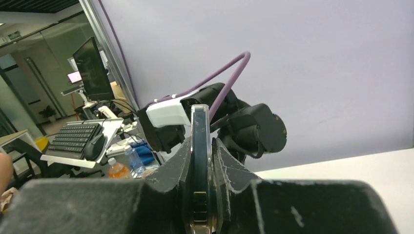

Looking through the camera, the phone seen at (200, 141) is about 11.6 centimetres away.
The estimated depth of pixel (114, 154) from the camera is 136.1 centimetres.
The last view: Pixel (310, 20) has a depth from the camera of 66.4 centimetres.
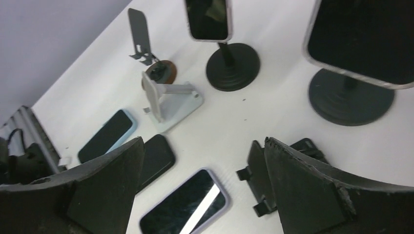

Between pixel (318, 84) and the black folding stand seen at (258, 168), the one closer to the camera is the black folding stand seen at (258, 168).
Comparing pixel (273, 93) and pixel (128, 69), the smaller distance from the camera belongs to pixel (273, 93).
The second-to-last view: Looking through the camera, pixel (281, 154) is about 89.4 centimetres away.
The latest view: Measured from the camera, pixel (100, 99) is 54.5 centimetres away.
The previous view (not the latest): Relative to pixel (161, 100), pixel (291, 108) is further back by 31.1 centimetres.
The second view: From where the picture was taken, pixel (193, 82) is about 45.3 centimetres away.
